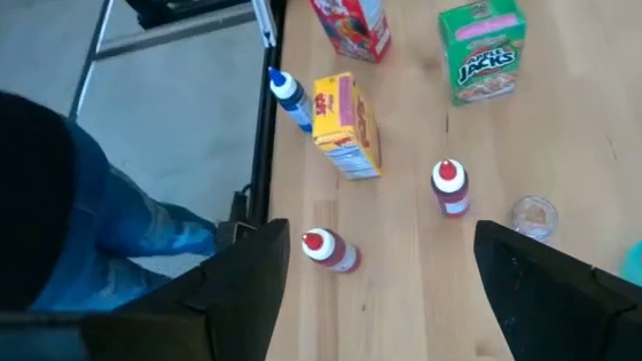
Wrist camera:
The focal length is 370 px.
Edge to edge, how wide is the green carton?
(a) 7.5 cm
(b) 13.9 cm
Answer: a
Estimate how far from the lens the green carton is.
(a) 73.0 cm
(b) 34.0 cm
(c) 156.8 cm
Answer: b
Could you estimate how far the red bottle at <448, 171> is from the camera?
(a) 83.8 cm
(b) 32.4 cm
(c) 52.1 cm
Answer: b
